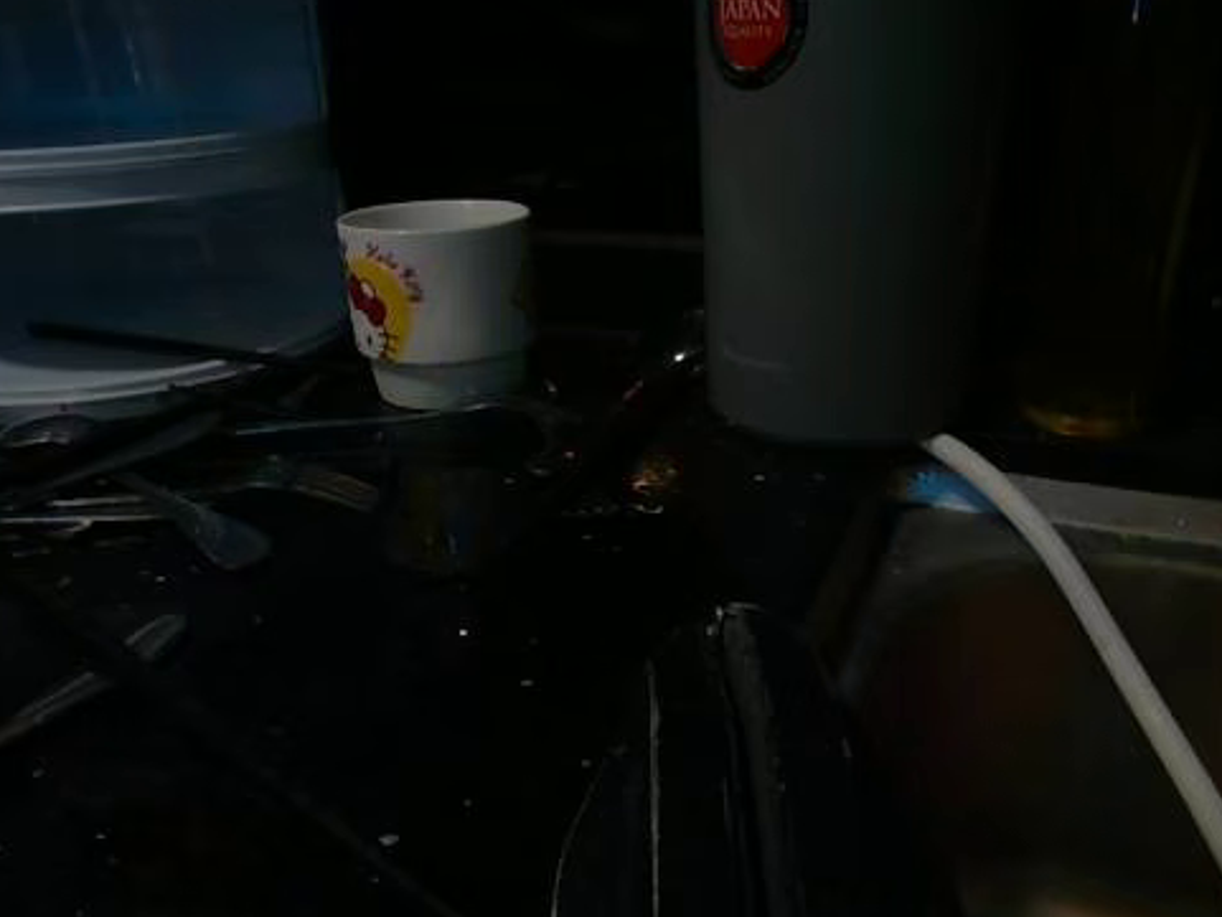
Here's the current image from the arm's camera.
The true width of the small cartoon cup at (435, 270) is 3.1 inches.
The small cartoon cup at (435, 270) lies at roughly 17.4 inches from the camera.
